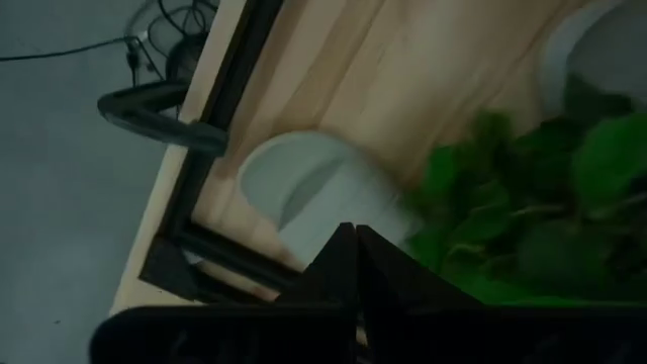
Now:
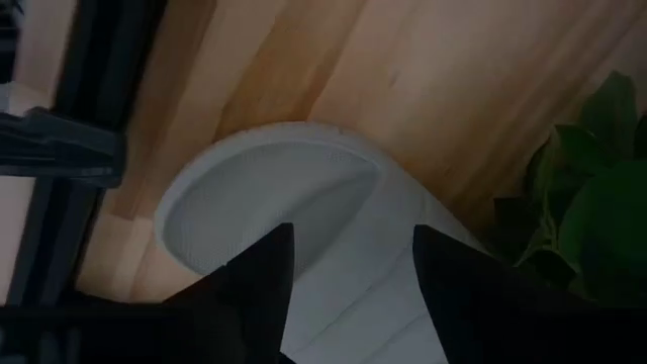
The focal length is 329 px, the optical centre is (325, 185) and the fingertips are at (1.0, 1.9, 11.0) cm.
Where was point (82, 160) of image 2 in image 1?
[208, 142]
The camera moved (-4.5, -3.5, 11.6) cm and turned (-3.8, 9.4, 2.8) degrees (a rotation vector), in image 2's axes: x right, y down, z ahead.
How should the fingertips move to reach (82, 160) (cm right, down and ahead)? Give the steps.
Match in image 1: (208, 142)
Lens distortion: small
Without the rotation = (208, 142) rotated by (3.8, -9.4, -2.8) degrees = (138, 123)
Shift in x = 138 − 82 = 56 px
Pixels from centre = 138 − 325 = -187 px
Depth = (focal length × move right − pixels from centre × move ahead) / shift = (329 × (-4.5) − (-187) × 11.6) / 56 = (-1480.5 − (-2169.2)) / 56 = 688.7 / 56 = 12.3 cm
Right of the camera = (x − centre x) × depth / focal length = (82 − 325) × 12.3 / 329 = -9.1 cm
Down from the camera = (y − centre y) × depth / focal length = (160 − 185) × 12.3 / 329 = -0.9 cm
Offset = (right, down, depth) − fingertips = (-9.1, -0.9, 12.3) − (1.0, 1.9, 11.0) = (-10.1, -2.8, 1.3) cm
If I closed now, would that point be between the fingertips? no
